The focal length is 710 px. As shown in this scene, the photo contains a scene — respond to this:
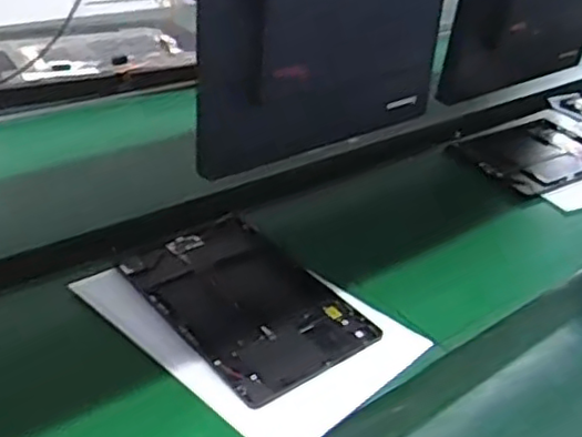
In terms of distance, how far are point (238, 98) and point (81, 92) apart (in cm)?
44.4

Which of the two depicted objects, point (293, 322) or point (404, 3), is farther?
point (404, 3)

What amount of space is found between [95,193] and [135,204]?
7.2 cm

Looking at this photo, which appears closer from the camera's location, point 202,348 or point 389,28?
point 202,348

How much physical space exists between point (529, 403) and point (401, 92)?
45.9 cm

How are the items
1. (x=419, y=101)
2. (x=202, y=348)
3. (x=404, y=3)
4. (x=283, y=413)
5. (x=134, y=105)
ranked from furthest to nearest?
(x=134, y=105) > (x=419, y=101) > (x=404, y=3) > (x=202, y=348) > (x=283, y=413)

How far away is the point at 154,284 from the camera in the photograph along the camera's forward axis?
704mm

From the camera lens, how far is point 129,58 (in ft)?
3.733

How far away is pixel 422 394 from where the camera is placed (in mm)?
603

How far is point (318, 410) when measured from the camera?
576 millimetres

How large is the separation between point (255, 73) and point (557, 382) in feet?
1.403

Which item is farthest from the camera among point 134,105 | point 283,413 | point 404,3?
point 134,105

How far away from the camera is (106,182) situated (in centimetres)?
124.7

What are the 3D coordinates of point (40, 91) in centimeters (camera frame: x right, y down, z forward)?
(-37.8, -19.2, 108.2)

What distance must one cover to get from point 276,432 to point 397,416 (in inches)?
4.00

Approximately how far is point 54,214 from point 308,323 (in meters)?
0.724

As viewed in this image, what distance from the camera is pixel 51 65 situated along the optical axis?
1.081 meters

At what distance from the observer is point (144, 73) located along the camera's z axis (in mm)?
1132

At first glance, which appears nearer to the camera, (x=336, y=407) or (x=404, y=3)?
(x=336, y=407)

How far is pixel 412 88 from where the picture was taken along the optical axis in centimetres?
93.4

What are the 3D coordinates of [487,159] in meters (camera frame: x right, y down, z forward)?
(0.266, -0.080, 0.949)

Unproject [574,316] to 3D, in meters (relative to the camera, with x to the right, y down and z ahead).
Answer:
(0.276, 0.095, 0.681)

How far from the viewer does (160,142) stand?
121.0 cm
